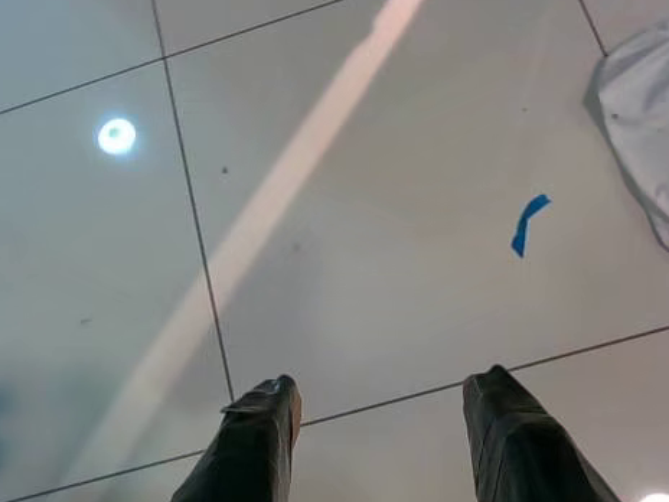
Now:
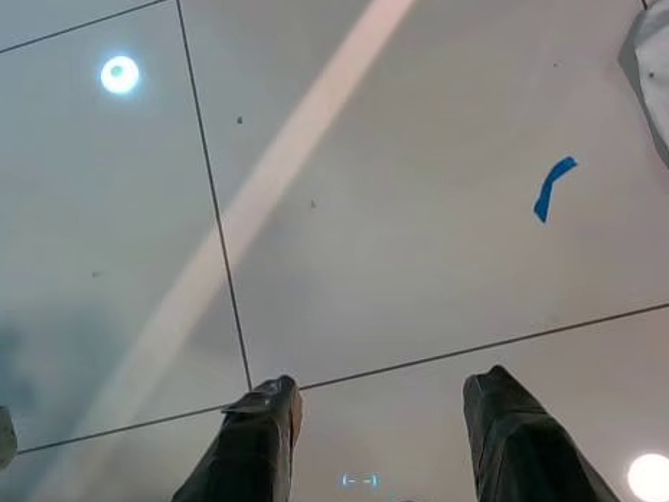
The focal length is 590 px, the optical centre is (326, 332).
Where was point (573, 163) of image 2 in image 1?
[546, 200]
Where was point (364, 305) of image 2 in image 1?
[349, 343]
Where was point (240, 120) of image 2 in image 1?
[224, 170]
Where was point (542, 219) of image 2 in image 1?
[520, 255]
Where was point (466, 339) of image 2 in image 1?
[451, 374]
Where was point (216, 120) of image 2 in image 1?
[203, 171]
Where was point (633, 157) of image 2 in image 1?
[604, 193]
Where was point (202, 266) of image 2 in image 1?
[190, 310]
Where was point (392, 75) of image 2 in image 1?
[370, 124]
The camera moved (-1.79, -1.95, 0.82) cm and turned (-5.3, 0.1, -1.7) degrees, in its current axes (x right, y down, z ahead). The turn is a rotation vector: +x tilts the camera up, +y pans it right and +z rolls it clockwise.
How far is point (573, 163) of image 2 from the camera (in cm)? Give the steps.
Match in image 1: (546, 200)
Lens distortion: small
Corrected for the turn = (546, 200) rotated by (5.3, -0.1, 1.7) degrees = (555, 148)
Shift in x = 555 - 573 = -18 px
Pixels from centre = 555 - 326 = 229 px
Depth = (focal length × move right - pixels from centre × move ahead) / shift = (590 × (-1.79) - 229 × 0.82) / (-18) = (-1056.1 - 187.78) / (-18) = -1243.88 / (-18) = 69.1 cm
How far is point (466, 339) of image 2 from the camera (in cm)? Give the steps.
Match in image 1: (451, 374)
Lens distortion: small
Corrected for the turn = (451, 374) rotated by (5.3, -0.1, 1.7) degrees = (449, 323)
Shift in x = 449 - 466 = -17 px
Pixels from centre = 449 - 326 = 123 px
Depth = (focal length × move right - pixels from centre × move ahead) / shift = (590 × (-1.79) - 123 × 0.82) / (-17) = (-1056.1 - 100.86) / (-17) = -1156.96 / (-17) = 68.1 cm
